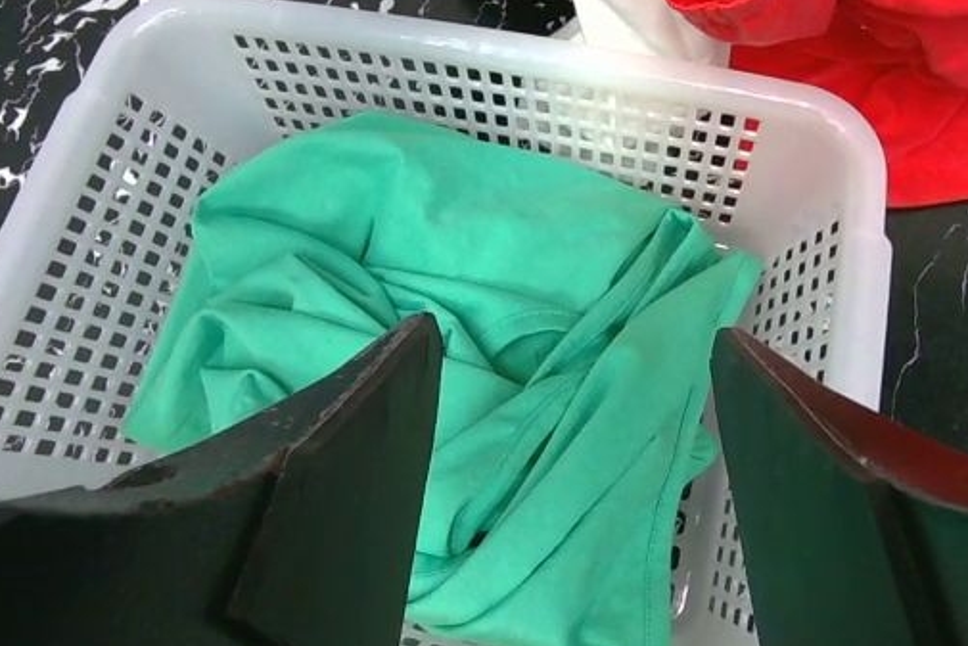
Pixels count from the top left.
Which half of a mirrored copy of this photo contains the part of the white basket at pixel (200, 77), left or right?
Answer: Right.
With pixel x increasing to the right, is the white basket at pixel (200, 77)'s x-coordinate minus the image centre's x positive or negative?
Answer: Negative.
